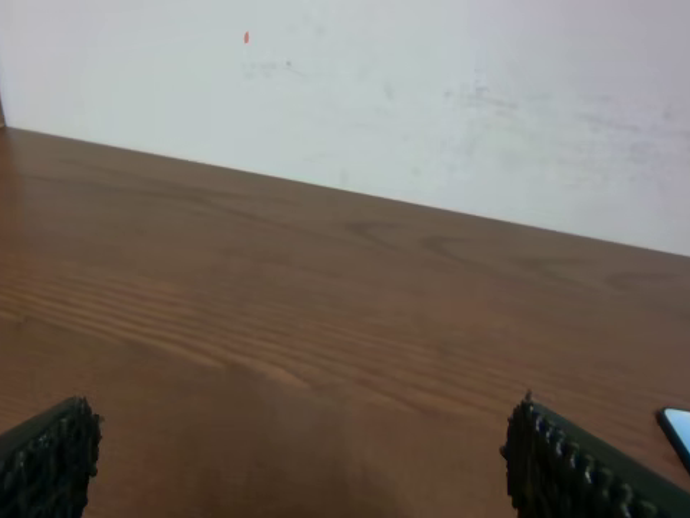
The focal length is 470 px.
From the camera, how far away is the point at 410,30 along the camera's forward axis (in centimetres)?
52.1

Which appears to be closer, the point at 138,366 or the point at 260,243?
the point at 138,366

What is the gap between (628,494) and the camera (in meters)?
0.065

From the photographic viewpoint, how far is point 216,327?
35.4cm

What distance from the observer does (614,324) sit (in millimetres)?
454

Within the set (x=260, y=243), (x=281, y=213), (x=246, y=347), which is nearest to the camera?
(x=246, y=347)

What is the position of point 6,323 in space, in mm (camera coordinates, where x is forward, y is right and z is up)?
(316, -245, -46)

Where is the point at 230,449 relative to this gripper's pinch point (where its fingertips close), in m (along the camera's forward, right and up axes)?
(0.173, -0.058, -0.078)

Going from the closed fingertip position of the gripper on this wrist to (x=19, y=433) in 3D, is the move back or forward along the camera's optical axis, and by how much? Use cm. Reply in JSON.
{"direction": "back", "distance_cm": 2.5}

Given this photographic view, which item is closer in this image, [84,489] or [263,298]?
[84,489]

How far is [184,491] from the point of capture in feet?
0.792

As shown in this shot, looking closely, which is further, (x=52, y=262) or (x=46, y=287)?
(x=52, y=262)

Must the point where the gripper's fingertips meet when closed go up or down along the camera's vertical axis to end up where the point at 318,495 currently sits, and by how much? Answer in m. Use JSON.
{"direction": "down", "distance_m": 0.096}

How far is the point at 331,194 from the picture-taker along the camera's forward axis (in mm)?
600

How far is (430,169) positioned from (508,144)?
0.093 metres

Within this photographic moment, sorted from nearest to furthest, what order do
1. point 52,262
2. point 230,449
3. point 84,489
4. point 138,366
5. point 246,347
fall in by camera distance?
point 84,489
point 230,449
point 138,366
point 246,347
point 52,262

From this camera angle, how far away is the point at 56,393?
0.276 m

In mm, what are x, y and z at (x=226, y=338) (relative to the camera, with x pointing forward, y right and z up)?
(345, -90, -60)

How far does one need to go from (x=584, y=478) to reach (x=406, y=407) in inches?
10.05

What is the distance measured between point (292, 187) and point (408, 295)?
9.47 inches

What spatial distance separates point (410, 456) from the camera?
28.8 cm

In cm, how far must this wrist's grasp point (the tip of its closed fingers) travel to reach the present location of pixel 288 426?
20.8

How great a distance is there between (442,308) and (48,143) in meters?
0.558

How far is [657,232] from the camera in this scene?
0.605 metres

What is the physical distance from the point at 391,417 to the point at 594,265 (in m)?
0.363

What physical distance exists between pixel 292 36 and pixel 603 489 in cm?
55.6

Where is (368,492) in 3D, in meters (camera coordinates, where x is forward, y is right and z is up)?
(0.262, 0.013, -0.131)
